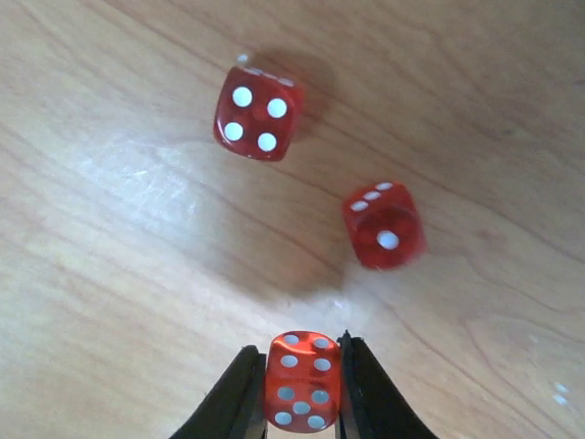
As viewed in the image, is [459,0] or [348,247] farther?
[348,247]

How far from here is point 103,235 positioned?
0.11 m

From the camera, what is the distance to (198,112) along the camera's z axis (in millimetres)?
93

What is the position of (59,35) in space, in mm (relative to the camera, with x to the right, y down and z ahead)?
(-51, -41, 87)

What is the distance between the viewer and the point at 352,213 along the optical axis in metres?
0.09

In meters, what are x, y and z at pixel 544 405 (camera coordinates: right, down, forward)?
(0.080, 0.059, 0.125)

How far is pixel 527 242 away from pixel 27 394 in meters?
0.16

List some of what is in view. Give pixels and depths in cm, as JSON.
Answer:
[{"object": "red die", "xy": [302, 380], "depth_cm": 8.3}]

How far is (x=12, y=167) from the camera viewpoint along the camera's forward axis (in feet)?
0.33

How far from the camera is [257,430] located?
0.271ft

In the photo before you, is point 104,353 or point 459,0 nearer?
point 459,0

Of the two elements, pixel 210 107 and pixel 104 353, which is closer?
pixel 210 107

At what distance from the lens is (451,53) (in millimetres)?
87

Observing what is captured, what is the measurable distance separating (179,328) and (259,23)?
3.32 inches

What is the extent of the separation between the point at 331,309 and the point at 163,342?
51 mm

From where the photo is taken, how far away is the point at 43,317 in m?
0.12

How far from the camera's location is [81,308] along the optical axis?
115 mm

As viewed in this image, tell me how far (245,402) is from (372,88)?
71 millimetres
